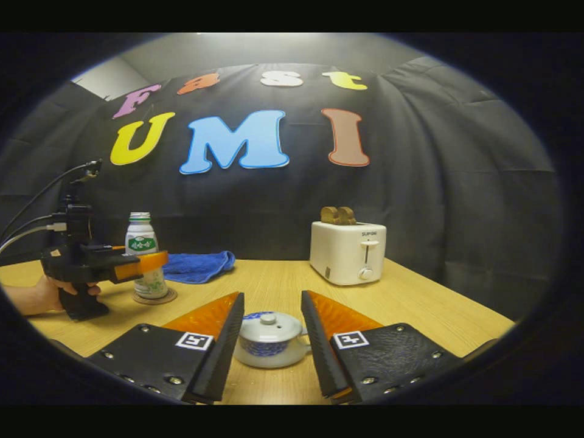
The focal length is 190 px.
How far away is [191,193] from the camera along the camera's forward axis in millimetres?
542

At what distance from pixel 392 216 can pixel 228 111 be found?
742 millimetres

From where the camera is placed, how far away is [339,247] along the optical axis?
0.392 m

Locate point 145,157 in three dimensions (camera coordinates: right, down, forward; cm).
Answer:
(-54.6, -29.5, 49.8)

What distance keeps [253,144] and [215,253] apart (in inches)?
17.26

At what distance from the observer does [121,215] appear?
1.655 feet

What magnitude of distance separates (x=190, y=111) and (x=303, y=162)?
20.02 inches

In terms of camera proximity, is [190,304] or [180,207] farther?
[180,207]

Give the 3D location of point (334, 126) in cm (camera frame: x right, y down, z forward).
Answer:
(17.6, -39.1, 58.0)

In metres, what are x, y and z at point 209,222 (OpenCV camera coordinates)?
(-0.267, 0.009, 0.560)

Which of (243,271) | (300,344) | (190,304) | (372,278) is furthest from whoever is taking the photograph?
(243,271)

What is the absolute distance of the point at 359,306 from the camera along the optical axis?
0.286 meters

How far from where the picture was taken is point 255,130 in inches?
21.69

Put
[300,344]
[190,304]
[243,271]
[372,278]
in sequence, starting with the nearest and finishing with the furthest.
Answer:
[300,344], [190,304], [372,278], [243,271]

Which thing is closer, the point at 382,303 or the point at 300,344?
the point at 300,344

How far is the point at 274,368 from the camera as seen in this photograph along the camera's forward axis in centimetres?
13.1

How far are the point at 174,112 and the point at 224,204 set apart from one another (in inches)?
20.78

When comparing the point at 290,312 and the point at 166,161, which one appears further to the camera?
the point at 166,161

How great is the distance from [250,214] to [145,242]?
365 mm

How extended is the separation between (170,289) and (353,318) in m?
0.375

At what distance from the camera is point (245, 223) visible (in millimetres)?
573

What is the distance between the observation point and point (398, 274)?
1.452 ft

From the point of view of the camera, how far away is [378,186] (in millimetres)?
607
